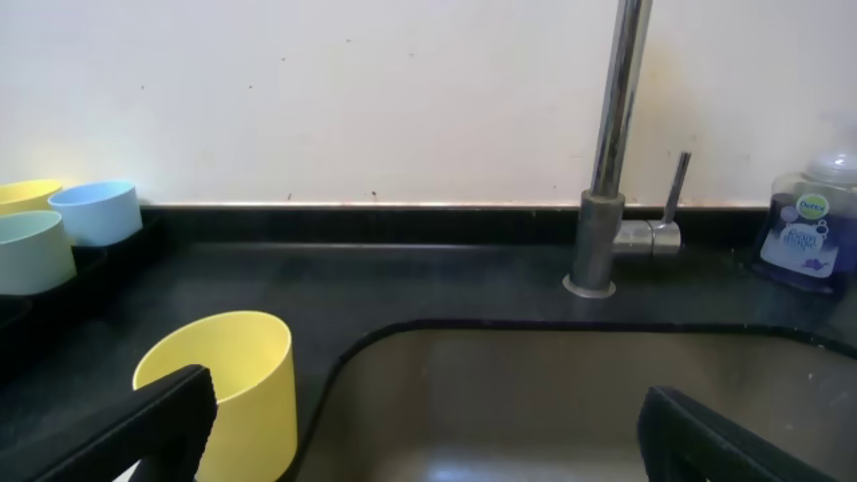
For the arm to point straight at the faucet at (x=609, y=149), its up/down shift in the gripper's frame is 3.0 centimeters down.
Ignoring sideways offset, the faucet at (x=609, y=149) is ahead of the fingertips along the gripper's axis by 29.4 centimeters.
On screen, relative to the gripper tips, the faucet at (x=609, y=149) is higher.
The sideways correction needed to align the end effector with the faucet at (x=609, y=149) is 14.9 centimeters right.
